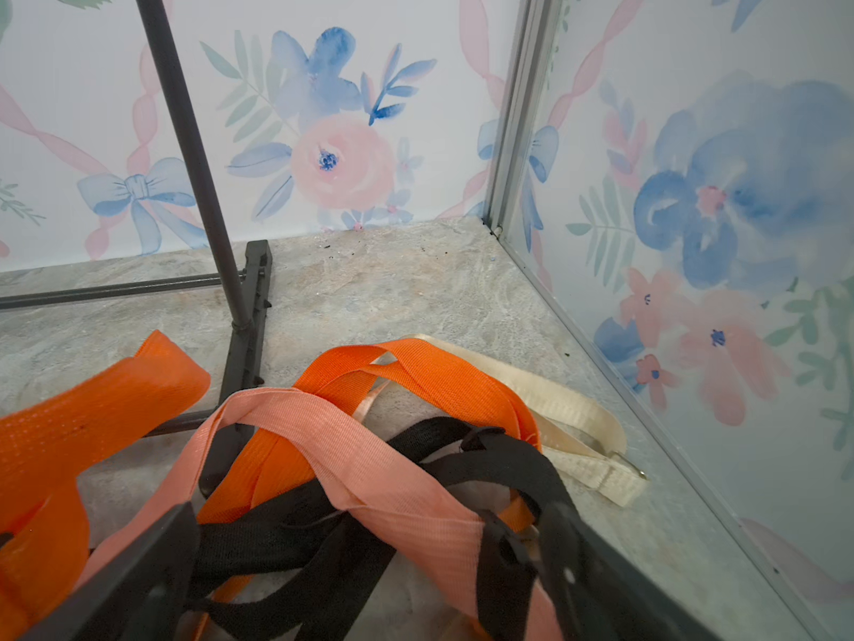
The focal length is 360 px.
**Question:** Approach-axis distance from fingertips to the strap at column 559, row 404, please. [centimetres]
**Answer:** About 17.1 centimetres along the axis.

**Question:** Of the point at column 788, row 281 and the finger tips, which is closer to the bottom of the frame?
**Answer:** The finger tips are nearer the bottom of the frame than the point at column 788, row 281.

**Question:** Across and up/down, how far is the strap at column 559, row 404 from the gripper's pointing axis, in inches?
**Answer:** Shift 5.8 inches right and 3.9 inches down.

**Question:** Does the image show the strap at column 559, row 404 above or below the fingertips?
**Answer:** In the image, the strap at column 559, row 404 is above the fingertips.

